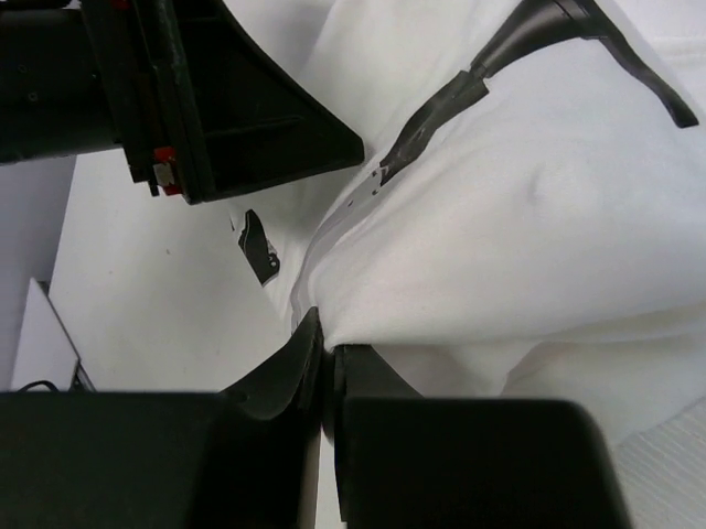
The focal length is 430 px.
Q1. Say the depth of the surface at column 110, row 154. Report lengths in inches.
A1. 18.4 inches

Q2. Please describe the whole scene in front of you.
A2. Your dark gripper fingers are at the bottom of the view, closed at the edge of a white piece of fabric with a black and grey print. Another black gripper reaches in from the upper left. The fabric is bunched and folded over a pale surface.

Q3. Could you estimate how far the surface at column 416, row 294 is from the camera in inches?
A3. 5.1 inches

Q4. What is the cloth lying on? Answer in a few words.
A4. A pale, flat surface.

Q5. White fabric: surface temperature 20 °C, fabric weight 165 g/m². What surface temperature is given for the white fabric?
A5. The white fabric's surface temperature is given as 20 °C.

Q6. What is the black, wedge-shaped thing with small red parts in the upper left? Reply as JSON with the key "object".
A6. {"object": "robot gripper"}

Q7. Range to the white t-shirt seen at column 496, row 220 in inches?
A7. 5.4 inches

